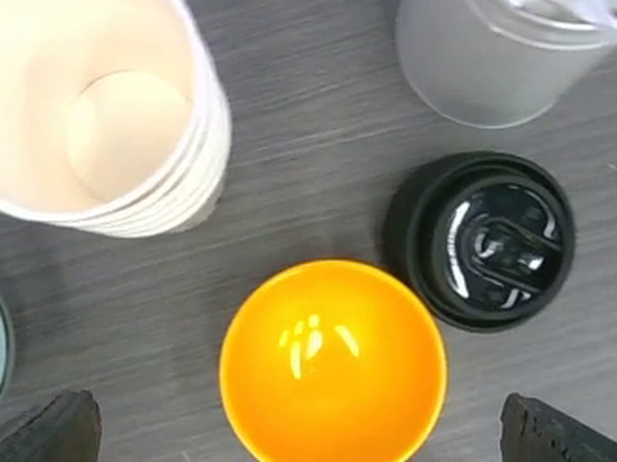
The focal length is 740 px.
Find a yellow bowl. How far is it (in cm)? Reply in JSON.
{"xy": [333, 349], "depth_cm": 40.1}
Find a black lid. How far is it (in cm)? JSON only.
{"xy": [478, 227], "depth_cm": 34.9}
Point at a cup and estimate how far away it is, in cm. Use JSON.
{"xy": [8, 66], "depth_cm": 25.7}
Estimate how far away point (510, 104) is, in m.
0.377
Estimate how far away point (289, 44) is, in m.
0.421
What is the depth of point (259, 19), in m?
0.420
